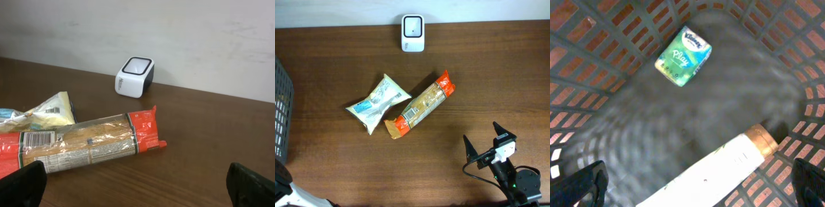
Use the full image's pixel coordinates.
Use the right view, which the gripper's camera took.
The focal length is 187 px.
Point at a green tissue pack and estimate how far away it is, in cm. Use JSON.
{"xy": [683, 55], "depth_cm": 26.5}
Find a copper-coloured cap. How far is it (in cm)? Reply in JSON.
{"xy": [762, 141], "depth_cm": 25.0}
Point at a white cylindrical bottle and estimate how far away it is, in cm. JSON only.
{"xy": [711, 172], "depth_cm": 25.4}
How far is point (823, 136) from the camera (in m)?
0.215
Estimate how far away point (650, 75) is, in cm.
29.1
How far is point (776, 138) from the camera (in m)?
0.279
